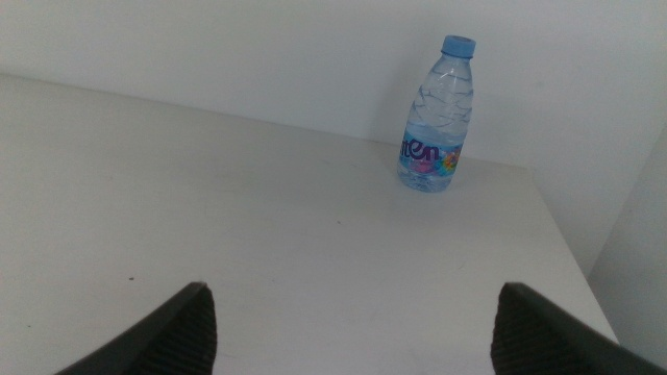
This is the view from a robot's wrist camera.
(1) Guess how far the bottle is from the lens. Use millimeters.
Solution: Around 498 millimeters.
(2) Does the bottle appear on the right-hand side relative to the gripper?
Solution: yes
